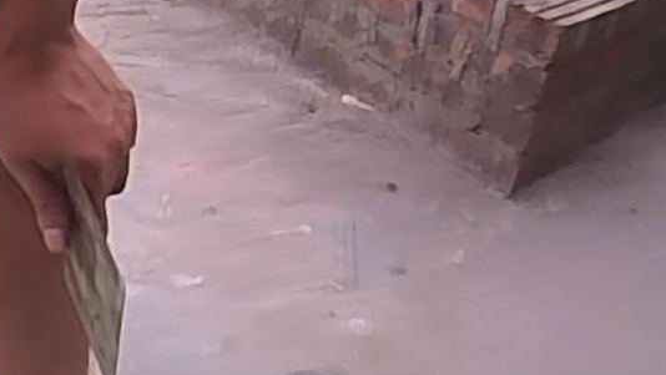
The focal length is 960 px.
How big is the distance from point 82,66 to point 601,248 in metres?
0.936

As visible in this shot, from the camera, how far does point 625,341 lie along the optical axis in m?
1.221

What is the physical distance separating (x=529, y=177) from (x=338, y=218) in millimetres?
278

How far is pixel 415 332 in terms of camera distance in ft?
3.708

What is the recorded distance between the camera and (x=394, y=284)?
120.4 centimetres

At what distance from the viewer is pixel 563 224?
1358 millimetres

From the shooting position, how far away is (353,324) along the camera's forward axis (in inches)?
44.90

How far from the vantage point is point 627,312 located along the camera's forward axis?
1250 millimetres

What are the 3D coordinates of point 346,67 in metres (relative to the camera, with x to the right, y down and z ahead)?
(0.020, -0.188, 1.509)

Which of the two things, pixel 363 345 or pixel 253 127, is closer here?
pixel 363 345

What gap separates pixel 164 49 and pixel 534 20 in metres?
0.603

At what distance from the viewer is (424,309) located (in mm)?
1168

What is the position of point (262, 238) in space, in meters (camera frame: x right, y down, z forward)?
(-0.092, 0.066, 1.249)

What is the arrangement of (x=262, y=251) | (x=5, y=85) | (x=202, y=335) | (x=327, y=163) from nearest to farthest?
(x=5, y=85) < (x=202, y=335) < (x=262, y=251) < (x=327, y=163)

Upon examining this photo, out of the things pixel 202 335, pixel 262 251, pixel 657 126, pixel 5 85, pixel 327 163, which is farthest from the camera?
pixel 657 126

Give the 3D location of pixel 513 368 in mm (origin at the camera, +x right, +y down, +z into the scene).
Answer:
(210, 211, 1139)

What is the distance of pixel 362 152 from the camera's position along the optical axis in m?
1.414

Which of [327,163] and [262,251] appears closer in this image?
[262,251]

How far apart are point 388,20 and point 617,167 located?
0.411 m

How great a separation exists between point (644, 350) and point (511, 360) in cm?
18.6

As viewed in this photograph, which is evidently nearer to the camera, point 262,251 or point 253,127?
point 262,251

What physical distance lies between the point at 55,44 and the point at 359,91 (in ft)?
3.211

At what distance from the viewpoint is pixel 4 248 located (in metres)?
0.664
